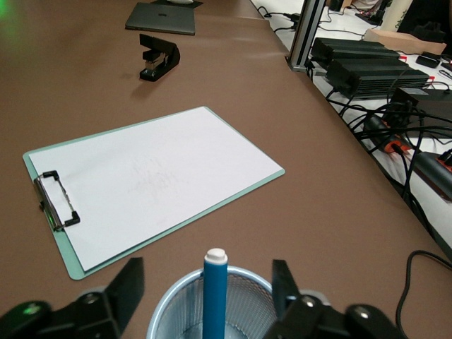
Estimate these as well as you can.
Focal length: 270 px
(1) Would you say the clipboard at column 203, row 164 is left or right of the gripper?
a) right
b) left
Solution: b) left
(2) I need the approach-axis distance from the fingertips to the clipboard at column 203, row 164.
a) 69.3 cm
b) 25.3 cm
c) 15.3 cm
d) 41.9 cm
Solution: b) 25.3 cm
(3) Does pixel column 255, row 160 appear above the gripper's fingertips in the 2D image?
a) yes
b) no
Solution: a) yes
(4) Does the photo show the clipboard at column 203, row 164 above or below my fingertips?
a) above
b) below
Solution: a) above
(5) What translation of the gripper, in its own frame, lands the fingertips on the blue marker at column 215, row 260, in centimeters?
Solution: 0.4 cm to the right / 0.4 cm up / 0.4 cm forward
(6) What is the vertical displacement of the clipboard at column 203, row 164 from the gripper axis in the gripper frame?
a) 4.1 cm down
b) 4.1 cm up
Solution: b) 4.1 cm up
